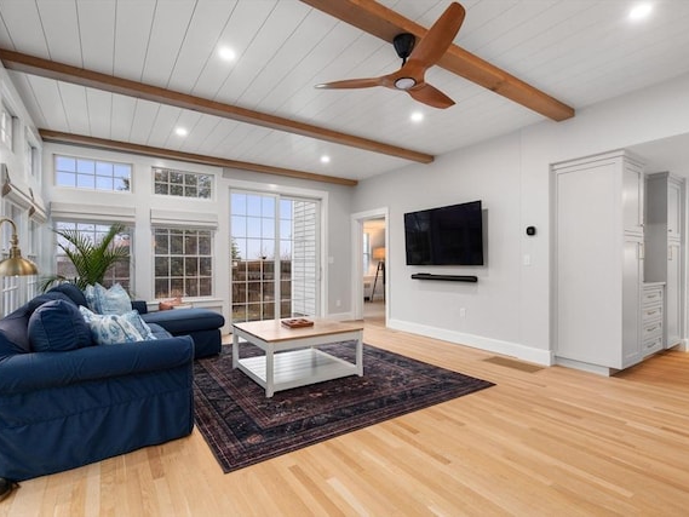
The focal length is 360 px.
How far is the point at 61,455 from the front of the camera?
202 centimetres

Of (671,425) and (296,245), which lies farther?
(296,245)

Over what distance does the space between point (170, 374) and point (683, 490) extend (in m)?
2.89

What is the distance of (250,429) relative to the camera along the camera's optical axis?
2.49 m

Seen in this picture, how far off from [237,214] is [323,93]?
3136 millimetres

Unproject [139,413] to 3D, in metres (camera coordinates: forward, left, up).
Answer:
(2.23, 1.23, -0.94)

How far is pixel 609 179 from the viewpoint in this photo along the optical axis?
352 cm

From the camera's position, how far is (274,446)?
2.26 meters

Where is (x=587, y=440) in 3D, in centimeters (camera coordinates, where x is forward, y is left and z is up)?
(230, -157, -117)

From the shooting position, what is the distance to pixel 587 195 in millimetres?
3695

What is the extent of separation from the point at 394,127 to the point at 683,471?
12.3 feet

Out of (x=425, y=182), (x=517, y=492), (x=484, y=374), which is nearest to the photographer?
(x=517, y=492)

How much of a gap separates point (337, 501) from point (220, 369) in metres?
2.44

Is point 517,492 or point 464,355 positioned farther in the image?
point 464,355

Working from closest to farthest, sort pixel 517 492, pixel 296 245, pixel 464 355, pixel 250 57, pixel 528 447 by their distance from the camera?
pixel 517 492 < pixel 528 447 < pixel 250 57 < pixel 464 355 < pixel 296 245

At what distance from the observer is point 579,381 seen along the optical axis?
3.40 metres

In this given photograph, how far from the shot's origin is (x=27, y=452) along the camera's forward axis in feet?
6.40

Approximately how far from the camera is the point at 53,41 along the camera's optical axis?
8.56ft

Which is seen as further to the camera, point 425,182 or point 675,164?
point 425,182

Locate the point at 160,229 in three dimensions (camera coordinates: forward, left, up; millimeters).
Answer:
(5282, 2628, 417)

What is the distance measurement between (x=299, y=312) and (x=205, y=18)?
5.21 metres

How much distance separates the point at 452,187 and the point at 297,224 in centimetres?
293

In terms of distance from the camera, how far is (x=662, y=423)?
2.52 m
